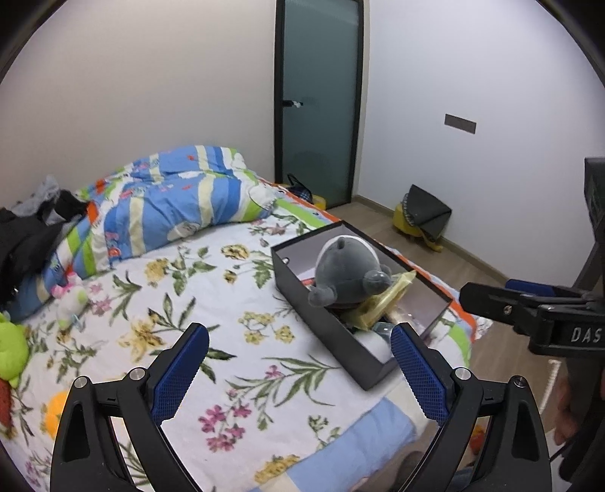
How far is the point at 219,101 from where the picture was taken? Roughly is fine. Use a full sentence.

The distance between the lens and the point at 219,101 is 106 centimetres.

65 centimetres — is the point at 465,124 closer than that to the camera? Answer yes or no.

no

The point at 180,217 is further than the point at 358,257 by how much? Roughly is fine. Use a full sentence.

Relative to the point at 358,257, the point at 180,217 is further back by 29 centimetres.

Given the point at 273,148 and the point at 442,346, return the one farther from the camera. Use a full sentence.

Of the point at 273,148 and the point at 442,346, the more remote from the camera is the point at 273,148.

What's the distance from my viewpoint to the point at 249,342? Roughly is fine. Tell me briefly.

The point at 249,342 sits 42 centimetres from the camera.

